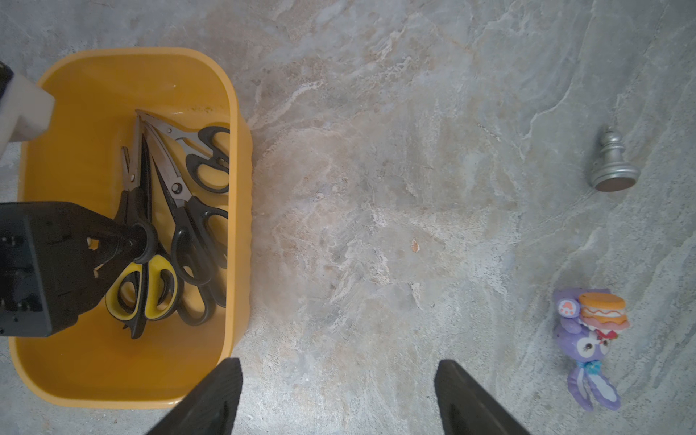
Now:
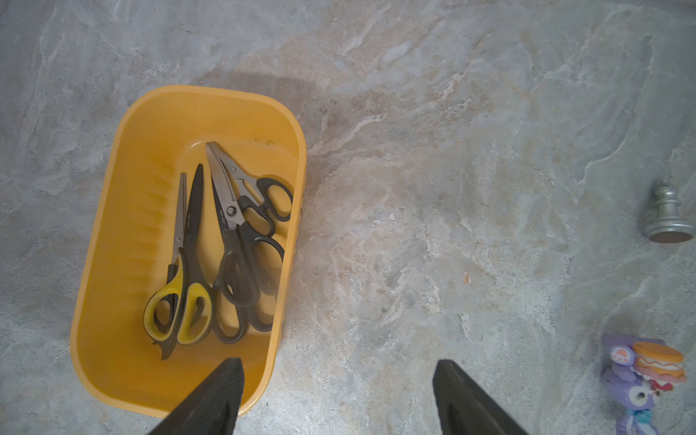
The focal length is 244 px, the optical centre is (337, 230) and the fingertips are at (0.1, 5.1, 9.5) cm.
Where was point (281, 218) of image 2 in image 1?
[221, 190]
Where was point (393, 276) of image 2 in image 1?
[340, 251]
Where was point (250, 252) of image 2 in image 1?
[202, 227]
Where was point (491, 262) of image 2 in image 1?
[439, 227]
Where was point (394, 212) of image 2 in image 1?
[337, 183]
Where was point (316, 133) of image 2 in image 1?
[250, 106]
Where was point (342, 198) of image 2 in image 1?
[282, 174]
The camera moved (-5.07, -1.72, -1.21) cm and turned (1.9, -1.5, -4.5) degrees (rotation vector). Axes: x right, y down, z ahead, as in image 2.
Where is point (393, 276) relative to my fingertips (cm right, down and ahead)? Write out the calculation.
Match in image 1: (340, 251)
Lens distortion: small
Without the rotation = (340, 251) rotated by (-1.9, 1.5, 4.5) degrees = (344, 260)
Parallax in x = 344 − 393 = -49 px
Pixels from centre = 344 − 337 = 7 px
Depth = (focal length × move right − pixels from centre × move ahead) / parallax = (244 × (-5.07) − 7 × (-1.21)) / (-49) = (-1237.08 − (-8.47)) / (-49) = -1228.61 / (-49) = 25.1 cm
Right of the camera ≈ 5.8 cm
Down from the camera ≈ 4.4 cm
From the fingertips = (right, down, depth) − fingertips = (5.8, 4.4, 25.1) − (0.1, 5.1, 9.5) = (5.7, -0.7, 15.6) cm
Between the fingers? no
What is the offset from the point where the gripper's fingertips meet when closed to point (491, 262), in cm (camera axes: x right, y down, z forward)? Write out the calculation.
Match in image 1: (439, 227)
Lens distortion: small
Without the rotation = (439, 227) rotated by (-1.9, 1.5, 4.5) degrees = (446, 243)
Parallax in x = 446 − 491 = -45 px
Pixels from centre = 446 − 337 = 109 px
Depth = (focal length × move right − pixels from centre × move ahead) / parallax = (244 × (-5.07) − 109 × (-1.21)) / (-45) = (-1237.08 − (-131.89)) / (-45) = -1105.19 / (-45) = 24.6 cm
Right of the camera = (x − centre x) × depth / focal length = (491 − 337) × 24.6 / 244 = 15.5 cm
Down from the camera = (y − centre y) × depth / focal length = (262 − 230) × 24.6 / 244 = 3.2 cm
From the fingertips = (right, down, depth) − fingertips = (15.5, 3.2, 24.6) − (0.1, 5.1, 9.5) = (15.4, -1.9, 15.1) cm
Between the fingers? no
